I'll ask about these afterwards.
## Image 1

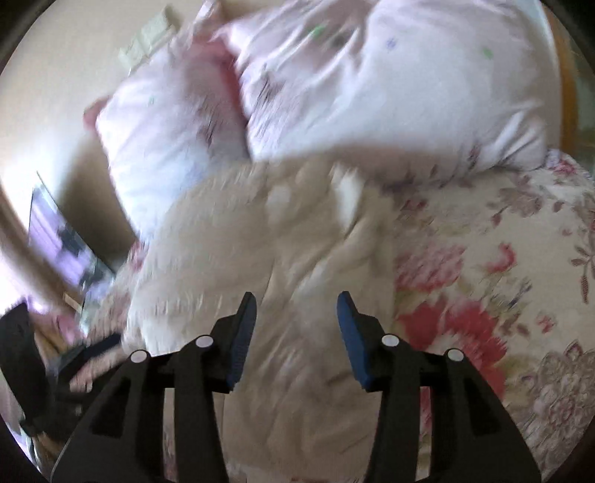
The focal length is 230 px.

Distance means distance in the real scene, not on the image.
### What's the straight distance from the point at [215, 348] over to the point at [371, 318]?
2.5 in

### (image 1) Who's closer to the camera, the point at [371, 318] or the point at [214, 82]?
the point at [371, 318]

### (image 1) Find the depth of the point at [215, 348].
2.9 in

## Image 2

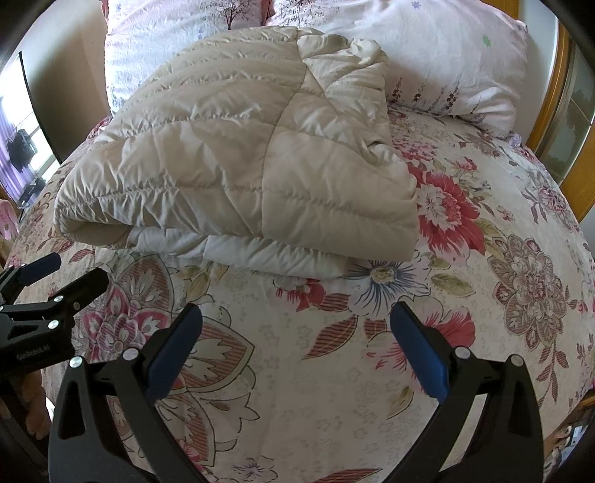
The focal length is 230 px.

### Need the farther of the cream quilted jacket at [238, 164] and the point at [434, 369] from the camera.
the cream quilted jacket at [238, 164]

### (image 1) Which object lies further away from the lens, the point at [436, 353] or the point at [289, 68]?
the point at [289, 68]

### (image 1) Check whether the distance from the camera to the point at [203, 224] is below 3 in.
no

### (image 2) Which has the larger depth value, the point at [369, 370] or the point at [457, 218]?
the point at [457, 218]

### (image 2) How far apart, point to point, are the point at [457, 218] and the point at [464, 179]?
2.9 in

